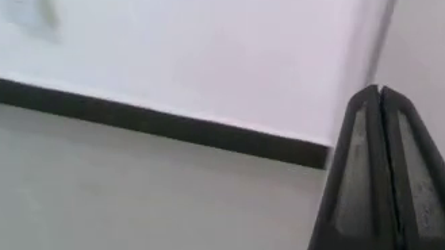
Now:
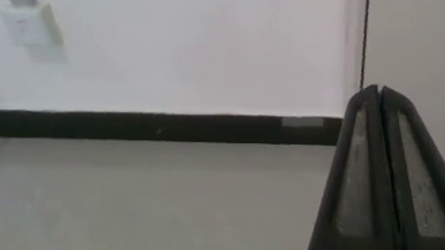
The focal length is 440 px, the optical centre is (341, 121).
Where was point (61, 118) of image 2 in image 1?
[48, 95]
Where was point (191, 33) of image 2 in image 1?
[190, 42]
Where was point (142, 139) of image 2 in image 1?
[127, 130]
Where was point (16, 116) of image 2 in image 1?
[3, 85]
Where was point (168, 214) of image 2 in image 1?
[140, 218]
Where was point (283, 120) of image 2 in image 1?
[270, 139]
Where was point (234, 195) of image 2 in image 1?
[208, 208]
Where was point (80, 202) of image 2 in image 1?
[55, 188]
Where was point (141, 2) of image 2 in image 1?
[143, 3]
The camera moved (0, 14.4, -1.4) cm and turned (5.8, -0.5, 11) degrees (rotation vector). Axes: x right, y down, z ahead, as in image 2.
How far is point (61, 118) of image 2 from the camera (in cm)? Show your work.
In image 1: (48, 95)
Lens distortion: small
With the camera's turn undone = (48, 95) rotated by (-5.8, 0.5, -11) degrees = (57, 195)
Parallax in y = 195 − 118 = 77 px
Pixels from centre = 195 − 121 = 74 px
Depth = (focal length × move down − pixels from centre × move ahead) ÷ parallax = (440 × 14.4 − 74 × (-1.4)) ÷ 77 = (6336 − (-103.6)) ÷ 77 = 6439.6 ÷ 77 = 83.6 cm
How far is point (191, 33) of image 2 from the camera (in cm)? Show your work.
In image 1: (190, 42)
Lens distortion: small
With the camera's turn undone = (190, 42) rotated by (-5.8, 0.5, -11) degrees = (188, 117)
Parallax in y = 117 − 33 = 84 px
Pixels from centre = 117 − 121 = -4 px
Depth = (focal length × move down − pixels from centre × move ahead) ÷ parallax = (440 × 14.4 − (-4) × (-1.4)) ÷ 84 = (6336 − 5.6) ÷ 84 = 6330.4 ÷ 84 = 75.4 cm
